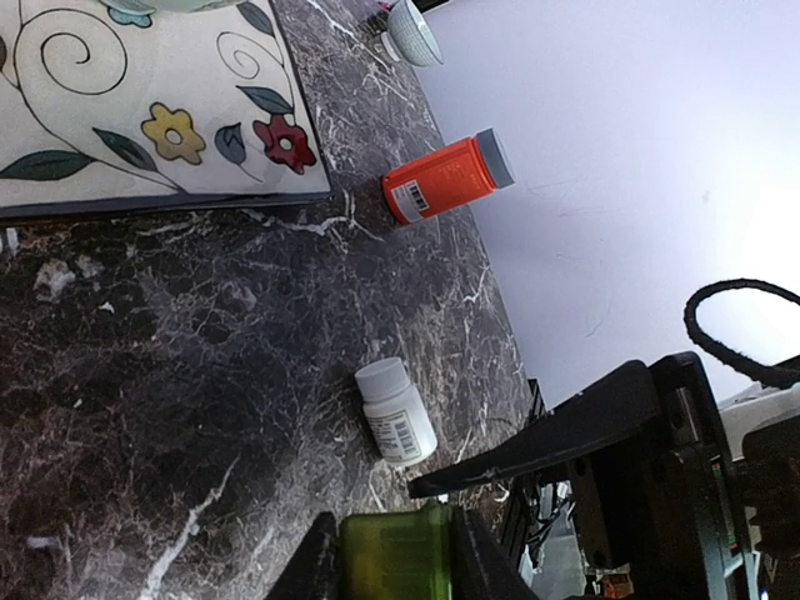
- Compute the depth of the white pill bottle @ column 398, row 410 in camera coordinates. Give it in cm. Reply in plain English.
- Roughly 23.0 cm from the viewpoint.
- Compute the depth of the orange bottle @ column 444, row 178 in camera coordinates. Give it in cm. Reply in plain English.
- Roughly 34.0 cm from the viewpoint.
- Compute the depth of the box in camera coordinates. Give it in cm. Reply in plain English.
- Roughly 7.8 cm from the viewpoint.
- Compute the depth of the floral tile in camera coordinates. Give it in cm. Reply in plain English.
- Roughly 14.5 cm from the viewpoint.
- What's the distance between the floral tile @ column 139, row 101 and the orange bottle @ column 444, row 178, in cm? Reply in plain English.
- Roughly 24.6 cm.
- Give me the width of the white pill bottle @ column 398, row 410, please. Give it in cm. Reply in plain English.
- I'd estimate 3.2 cm.
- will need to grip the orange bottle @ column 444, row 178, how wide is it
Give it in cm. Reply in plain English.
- My estimate is 5.0 cm.
